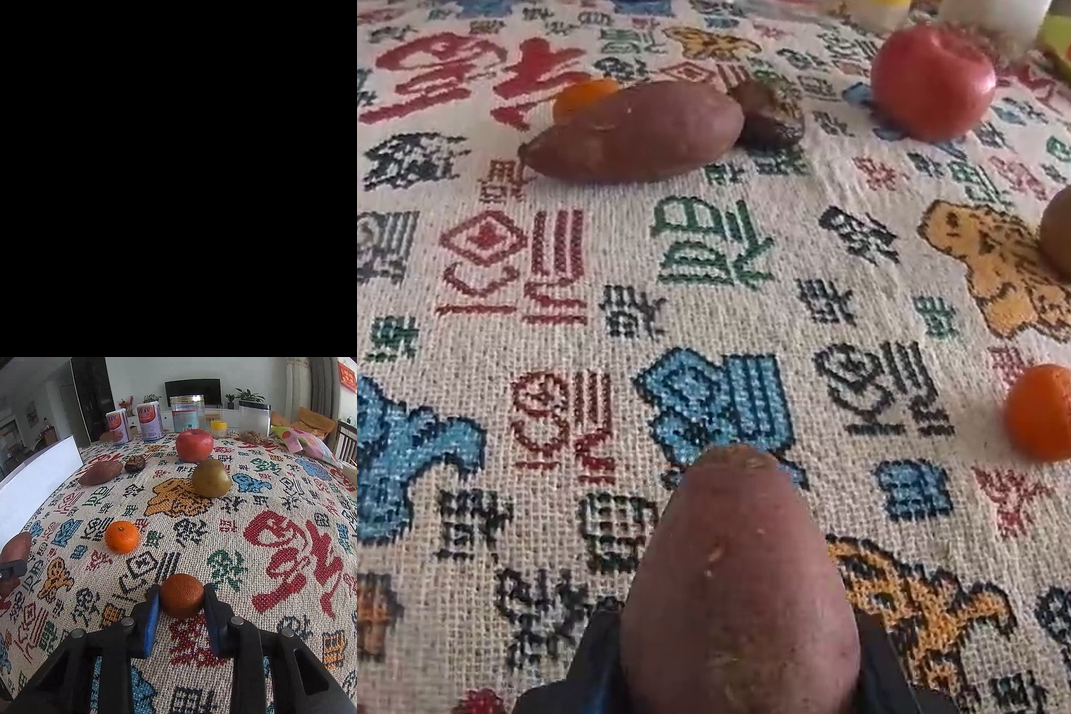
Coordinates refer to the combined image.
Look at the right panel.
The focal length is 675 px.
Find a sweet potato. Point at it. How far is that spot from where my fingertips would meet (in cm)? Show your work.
Where the fingertips would meet: at (731, 634), depth ≈ 13.1 cm
Sweet potato: at (742, 687), depth ≈ 9.1 cm
Ahead = object depth - fingertip depth = 9.1 - 13.1 = -4.0 cm
Right of the fingertips ≈ 0.2 cm
Down from the fingertips ≈ -0.3 cm
Total distance = sqrt(ahead^2 + right^2 + down^2) = sqrt((-4.0)^2 + 0.2^2 + (-0.3)^2) = 4.0 cm
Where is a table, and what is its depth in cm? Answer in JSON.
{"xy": [524, 349], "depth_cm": 19.1}
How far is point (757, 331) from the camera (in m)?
0.214
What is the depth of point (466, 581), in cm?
15.0
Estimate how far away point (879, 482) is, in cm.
18.9
